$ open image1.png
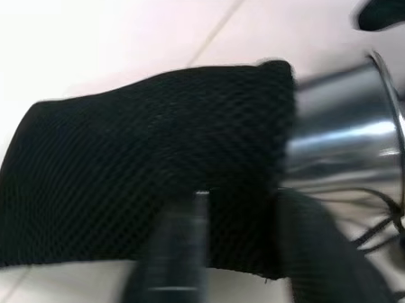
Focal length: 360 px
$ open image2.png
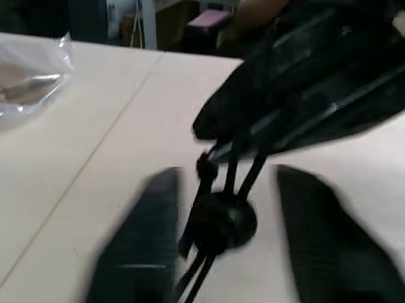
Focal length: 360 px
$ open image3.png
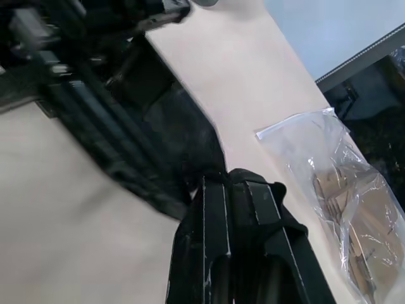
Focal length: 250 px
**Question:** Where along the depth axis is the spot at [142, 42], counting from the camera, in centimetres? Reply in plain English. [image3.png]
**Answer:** The spot at [142, 42] has a depth from the camera of 11.1 cm.

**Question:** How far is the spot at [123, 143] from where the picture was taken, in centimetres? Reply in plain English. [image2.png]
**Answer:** Measured from the camera, the spot at [123, 143] is 37.3 cm away.

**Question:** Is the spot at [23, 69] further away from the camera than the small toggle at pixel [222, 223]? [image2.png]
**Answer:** yes

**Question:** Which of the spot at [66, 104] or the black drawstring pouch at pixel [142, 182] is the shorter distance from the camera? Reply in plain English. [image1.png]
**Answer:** Weighing the spot at [66, 104] against the black drawstring pouch at pixel [142, 182] for camera distance, the nearer is the black drawstring pouch at pixel [142, 182].

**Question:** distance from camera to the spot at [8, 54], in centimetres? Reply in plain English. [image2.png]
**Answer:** The camera's distance to the spot at [8, 54] comes out to 49.8 cm.

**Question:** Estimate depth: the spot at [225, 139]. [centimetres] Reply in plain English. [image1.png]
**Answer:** The picture puts the spot at [225, 139] at a depth of 10.3 cm.

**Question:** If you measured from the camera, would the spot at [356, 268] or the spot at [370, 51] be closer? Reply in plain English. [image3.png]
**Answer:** Of the spot at [370, 51] and the spot at [356, 268], the one nearer the lens is the spot at [356, 268].

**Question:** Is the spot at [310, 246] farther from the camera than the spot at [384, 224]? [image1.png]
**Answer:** no

